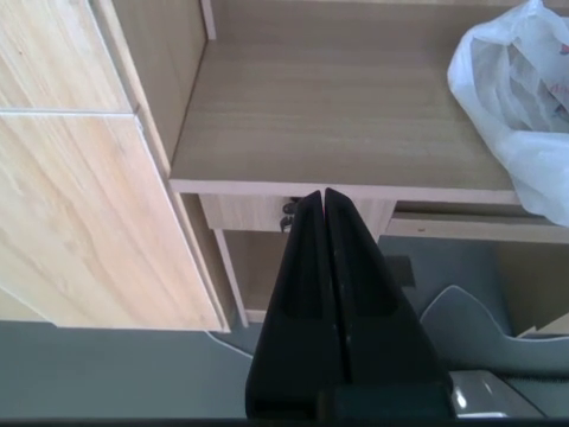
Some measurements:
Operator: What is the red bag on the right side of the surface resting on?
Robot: The bag is white, not red; it rests on the wood-toned surface.
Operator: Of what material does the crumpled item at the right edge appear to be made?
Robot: Thin plastic.
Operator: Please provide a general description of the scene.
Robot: The view looks down on light wood-toned furniture, with a shelf or desk surface, a small drawer and a paneled cabinet on the left. A crumpled white bag rests on the right, and a cable is visible below against a grey floor. The dark gripper fingers extend upward from the bottom of the image.
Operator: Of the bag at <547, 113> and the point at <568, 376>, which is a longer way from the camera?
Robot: the point at <568, 376>
